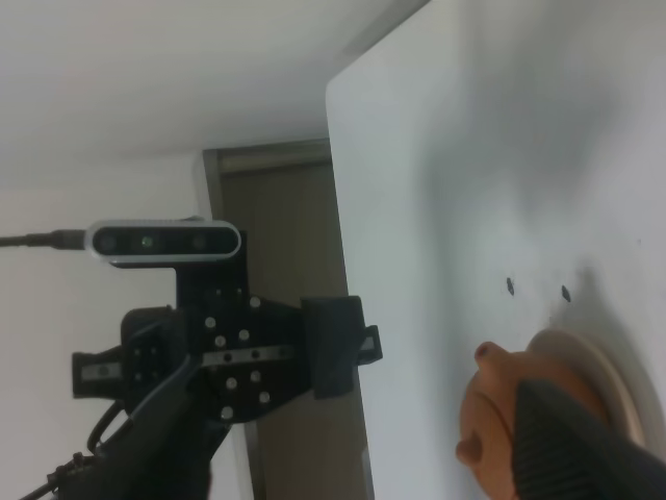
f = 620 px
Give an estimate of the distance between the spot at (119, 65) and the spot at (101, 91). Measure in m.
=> approx 0.069 metres
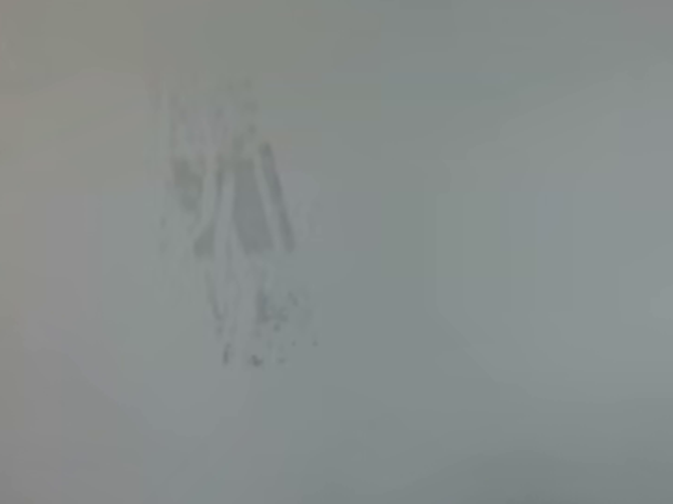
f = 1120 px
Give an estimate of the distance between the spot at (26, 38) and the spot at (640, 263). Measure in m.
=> approx 0.325 metres
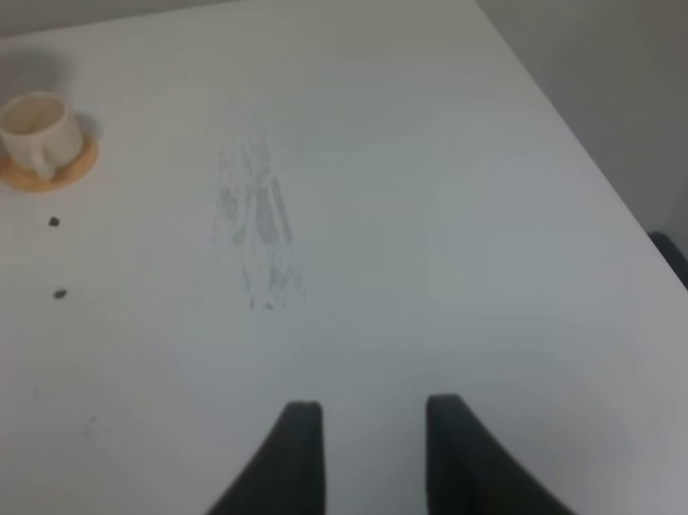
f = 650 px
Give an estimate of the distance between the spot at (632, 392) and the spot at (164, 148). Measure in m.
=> approx 0.390 metres
